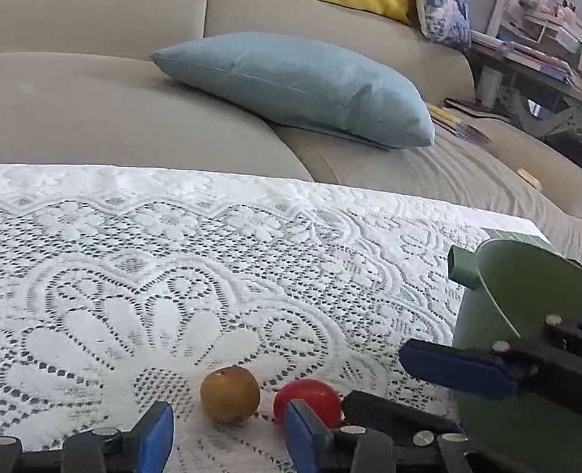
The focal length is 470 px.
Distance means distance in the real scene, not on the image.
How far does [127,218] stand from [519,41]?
1.897 m

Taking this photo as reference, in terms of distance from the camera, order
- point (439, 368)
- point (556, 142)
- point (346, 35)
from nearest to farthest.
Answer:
point (439, 368) → point (346, 35) → point (556, 142)

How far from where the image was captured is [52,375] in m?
0.193

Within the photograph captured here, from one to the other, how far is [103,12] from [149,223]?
0.873 m

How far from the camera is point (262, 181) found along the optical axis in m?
0.485

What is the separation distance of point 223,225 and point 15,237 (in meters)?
0.162

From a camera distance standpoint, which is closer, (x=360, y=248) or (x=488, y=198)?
(x=360, y=248)

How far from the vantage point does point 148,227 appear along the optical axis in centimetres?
33.9

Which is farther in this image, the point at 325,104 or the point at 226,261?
the point at 325,104

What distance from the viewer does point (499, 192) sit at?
832mm

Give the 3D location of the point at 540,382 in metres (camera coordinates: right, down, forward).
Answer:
(0.097, 0.051, 0.153)

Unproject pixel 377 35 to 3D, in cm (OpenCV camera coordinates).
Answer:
(27.3, -61.1, 131.4)

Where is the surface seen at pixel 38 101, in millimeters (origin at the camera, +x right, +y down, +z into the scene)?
(-318, -186, 525)

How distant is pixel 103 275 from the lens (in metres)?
0.272

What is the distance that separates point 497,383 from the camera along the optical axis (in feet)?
0.524

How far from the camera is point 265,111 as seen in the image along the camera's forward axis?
2.370 feet

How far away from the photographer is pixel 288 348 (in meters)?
0.264

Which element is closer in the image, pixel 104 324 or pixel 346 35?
pixel 104 324

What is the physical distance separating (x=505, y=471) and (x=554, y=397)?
92 mm

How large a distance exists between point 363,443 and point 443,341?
24.9cm

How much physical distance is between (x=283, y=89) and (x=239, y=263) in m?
0.437

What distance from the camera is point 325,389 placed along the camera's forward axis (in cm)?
20.4

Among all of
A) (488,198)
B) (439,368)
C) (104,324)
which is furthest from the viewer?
(488,198)
